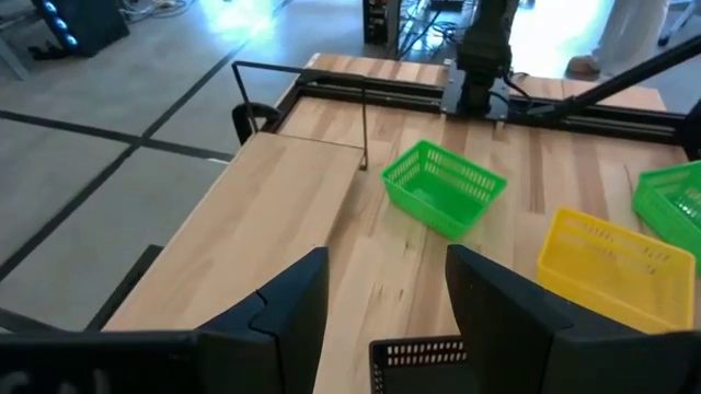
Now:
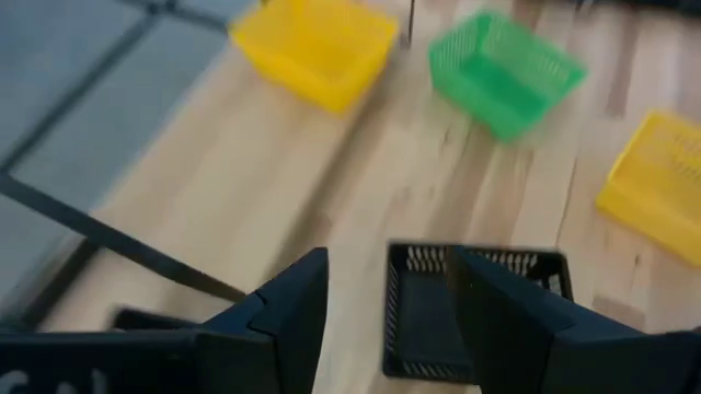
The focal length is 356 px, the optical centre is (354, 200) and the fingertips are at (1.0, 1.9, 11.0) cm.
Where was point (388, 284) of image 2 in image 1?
[372, 381]
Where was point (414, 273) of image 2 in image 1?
[394, 367]
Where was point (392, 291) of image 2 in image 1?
[377, 389]
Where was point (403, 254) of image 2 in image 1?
[383, 353]
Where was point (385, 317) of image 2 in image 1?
out of view
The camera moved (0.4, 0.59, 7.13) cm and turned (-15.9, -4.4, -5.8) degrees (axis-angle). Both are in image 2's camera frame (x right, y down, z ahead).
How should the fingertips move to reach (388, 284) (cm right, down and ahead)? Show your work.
Same point in image 1: (372, 381)
Lens distortion: small, but the parallax is too slight for a reliable depth
Estimated depth ~ 31.4 cm
Right of the camera = (x - centre x) * depth / focal length = (388 - 354) * 31.4 / 356 = 3.0 cm
Down from the camera = (y - centre y) * depth / focal length = (284 - 200) * 31.4 / 356 = 7.4 cm
From the fingertips = (right, down, depth) - fingertips = (3.0, 7.4, 31.4) - (1.0, 1.9, 11.0) = (2.0, 5.5, 20.4) cm
Between the fingers? no
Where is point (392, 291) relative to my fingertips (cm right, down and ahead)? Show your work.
Same point in image 1: (377, 389)
Lens distortion: small, but the parallax is too slight for a reliable depth
Estimated depth ~ 32.9 cm
Right of the camera = (x - centre x) * depth / focal length = (392 - 354) * 32.9 / 356 = 3.5 cm
Down from the camera = (y - centre y) * depth / focal length = (291 - 200) * 32.9 / 356 = 8.4 cm
From the fingertips = (right, down, depth) - fingertips = (3.5, 8.4, 32.9) - (1.0, 1.9, 11.0) = (2.5, 6.5, 21.9) cm
Between the fingers? no
